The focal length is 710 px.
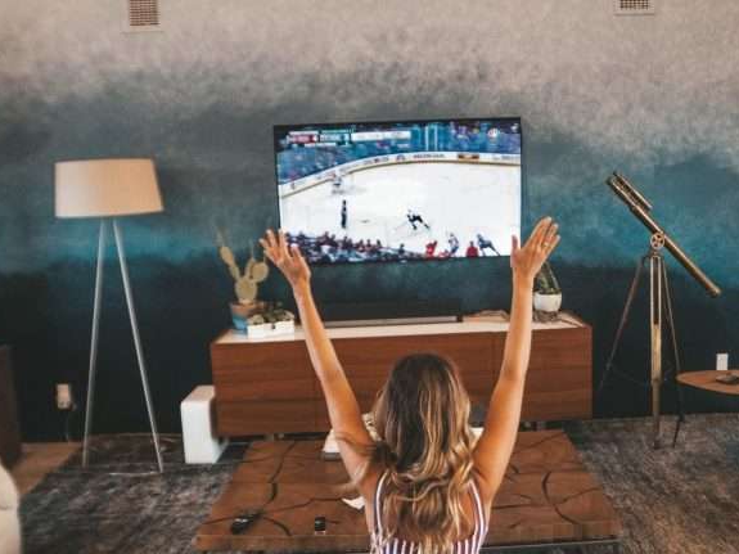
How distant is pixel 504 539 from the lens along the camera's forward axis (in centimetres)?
230

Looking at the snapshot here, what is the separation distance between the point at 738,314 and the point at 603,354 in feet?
2.92

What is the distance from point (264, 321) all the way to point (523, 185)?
5.67ft

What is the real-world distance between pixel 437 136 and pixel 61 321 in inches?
101

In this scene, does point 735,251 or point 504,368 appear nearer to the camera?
point 504,368

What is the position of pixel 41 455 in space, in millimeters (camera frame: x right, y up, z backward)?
(-1933, -1056, -4302)

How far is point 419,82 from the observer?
4162 mm

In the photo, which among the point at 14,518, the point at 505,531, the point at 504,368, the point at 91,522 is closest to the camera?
the point at 504,368

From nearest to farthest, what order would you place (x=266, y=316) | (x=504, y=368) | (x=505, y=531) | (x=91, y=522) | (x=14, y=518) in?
(x=504, y=368)
(x=505, y=531)
(x=14, y=518)
(x=91, y=522)
(x=266, y=316)

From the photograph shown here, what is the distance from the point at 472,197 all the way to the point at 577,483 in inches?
80.6

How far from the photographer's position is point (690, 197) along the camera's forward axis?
4.22 metres

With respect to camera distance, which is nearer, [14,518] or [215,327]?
[14,518]

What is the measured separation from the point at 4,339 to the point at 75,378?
48 centimetres

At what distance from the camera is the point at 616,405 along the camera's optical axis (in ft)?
14.5

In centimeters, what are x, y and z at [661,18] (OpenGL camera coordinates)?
(171, 151, -407)

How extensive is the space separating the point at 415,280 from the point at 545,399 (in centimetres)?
105

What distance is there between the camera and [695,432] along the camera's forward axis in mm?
4085

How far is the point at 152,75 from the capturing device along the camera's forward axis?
420cm

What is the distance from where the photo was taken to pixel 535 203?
13.9 feet

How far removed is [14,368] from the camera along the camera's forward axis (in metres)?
4.50

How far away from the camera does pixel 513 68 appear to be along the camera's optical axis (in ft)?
13.6

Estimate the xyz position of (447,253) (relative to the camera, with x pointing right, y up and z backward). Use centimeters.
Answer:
(48, 14, -429)
